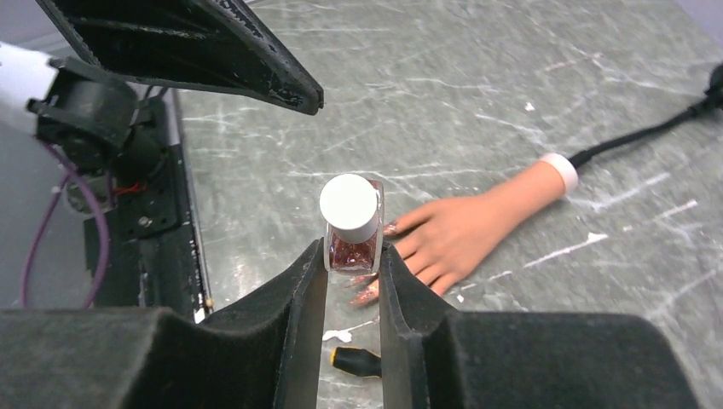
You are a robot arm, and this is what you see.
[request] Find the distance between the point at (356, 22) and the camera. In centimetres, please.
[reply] 54.2 centimetres
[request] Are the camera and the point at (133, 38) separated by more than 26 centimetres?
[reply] No
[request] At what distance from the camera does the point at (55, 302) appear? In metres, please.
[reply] 0.411 metres
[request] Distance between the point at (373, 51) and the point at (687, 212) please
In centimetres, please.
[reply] 42.6 centimetres
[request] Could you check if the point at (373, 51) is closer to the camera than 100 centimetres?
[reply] Yes
